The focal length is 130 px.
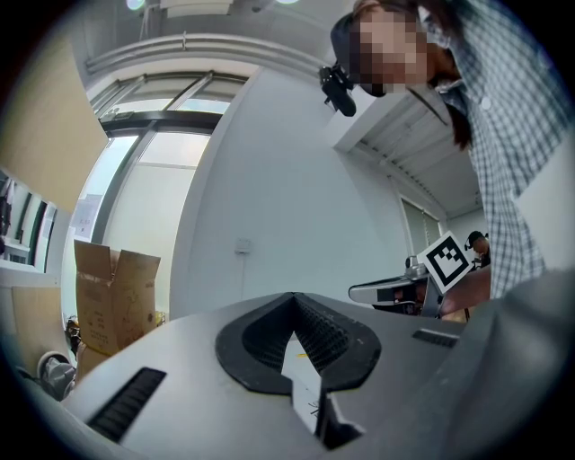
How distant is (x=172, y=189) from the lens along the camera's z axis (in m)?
0.93

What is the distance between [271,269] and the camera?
75.1 centimetres

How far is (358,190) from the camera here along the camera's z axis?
1.27 meters

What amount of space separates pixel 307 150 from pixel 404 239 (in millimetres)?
1575

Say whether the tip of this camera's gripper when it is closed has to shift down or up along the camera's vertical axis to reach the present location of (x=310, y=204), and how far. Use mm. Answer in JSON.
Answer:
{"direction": "up", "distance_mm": 234}

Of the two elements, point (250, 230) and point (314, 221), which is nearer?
point (250, 230)

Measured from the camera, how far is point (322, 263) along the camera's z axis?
87.7cm

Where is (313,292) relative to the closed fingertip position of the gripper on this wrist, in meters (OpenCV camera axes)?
(0.137, 0.343, 0.684)

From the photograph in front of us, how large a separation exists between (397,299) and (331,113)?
2478mm

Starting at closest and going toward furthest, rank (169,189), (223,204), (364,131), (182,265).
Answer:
(182,265) → (223,204) → (169,189) → (364,131)

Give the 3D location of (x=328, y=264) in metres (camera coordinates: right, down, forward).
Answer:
(0.264, 0.245, 0.893)

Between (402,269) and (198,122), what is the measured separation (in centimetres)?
281.8

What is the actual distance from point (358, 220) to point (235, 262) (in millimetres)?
1043

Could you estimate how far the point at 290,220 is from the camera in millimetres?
881

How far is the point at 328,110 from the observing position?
1.67 m

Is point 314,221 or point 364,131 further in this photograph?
point 364,131

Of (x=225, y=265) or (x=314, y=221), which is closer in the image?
(x=225, y=265)

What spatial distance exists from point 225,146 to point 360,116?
121.5 cm

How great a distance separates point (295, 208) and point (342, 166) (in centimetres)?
80.7

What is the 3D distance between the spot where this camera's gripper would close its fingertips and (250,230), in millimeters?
701

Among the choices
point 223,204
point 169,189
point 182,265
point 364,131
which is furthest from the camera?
point 364,131

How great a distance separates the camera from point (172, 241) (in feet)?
2.68

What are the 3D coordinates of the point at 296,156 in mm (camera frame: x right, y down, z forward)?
(60, -615, 1073)

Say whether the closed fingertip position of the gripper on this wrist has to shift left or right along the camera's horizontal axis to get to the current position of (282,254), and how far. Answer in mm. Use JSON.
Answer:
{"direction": "left", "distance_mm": 51}

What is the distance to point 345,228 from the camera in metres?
1.04

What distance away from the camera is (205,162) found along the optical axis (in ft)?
2.51

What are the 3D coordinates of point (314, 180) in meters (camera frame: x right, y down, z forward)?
(0.197, -0.400, 1.063)
